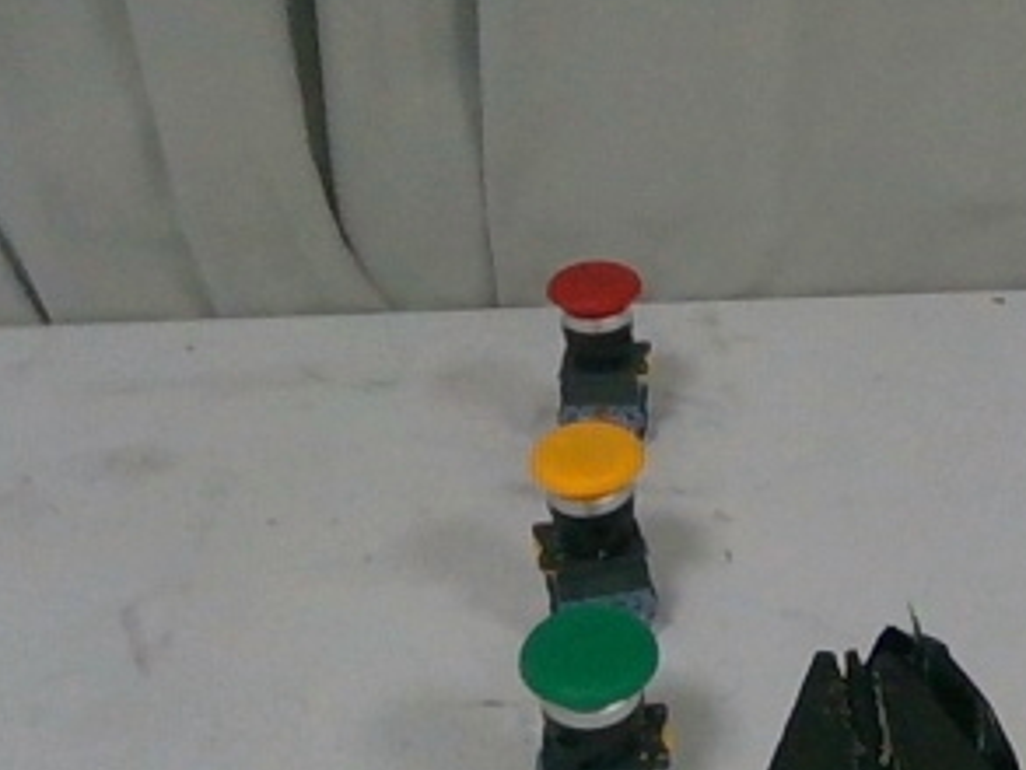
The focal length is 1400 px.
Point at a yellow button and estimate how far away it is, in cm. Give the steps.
Pixel: (590, 456)
Opposite edges: (534, 462), (642, 462)
Apparent size = 642 - 534 = 108 px
True size ≈ 3.6 cm
Distance = focal length * true size / apparent size = 1400 * 3.6 / 108 = 46.7 cm
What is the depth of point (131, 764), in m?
0.456
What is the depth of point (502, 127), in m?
0.628
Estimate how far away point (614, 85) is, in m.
0.618
